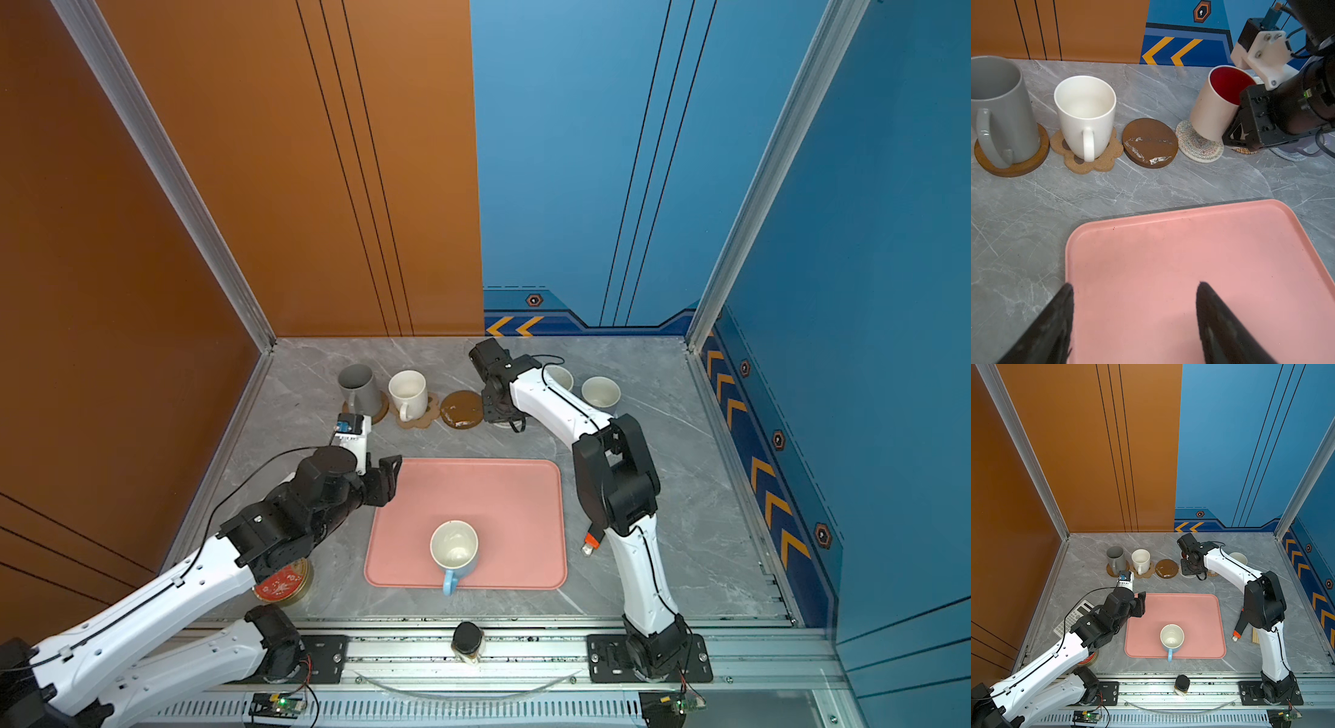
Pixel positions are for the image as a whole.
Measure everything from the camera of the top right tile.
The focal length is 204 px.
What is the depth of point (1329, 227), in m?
0.37
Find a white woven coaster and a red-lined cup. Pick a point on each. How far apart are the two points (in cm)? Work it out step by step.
White woven coaster: pixel (1199, 148), depth ≈ 40.6 cm
Red-lined cup: pixel (1217, 104), depth ≈ 29.6 cm
Difference across the image ≈ 4.6 cm
Depth difference = 40.6 − 29.6 = 11.0 cm
Distance = √(difference across the image² + depth difference²) = √(4.6² + 11.0²) = 11.9 cm
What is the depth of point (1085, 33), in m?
0.48
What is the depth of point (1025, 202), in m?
0.30
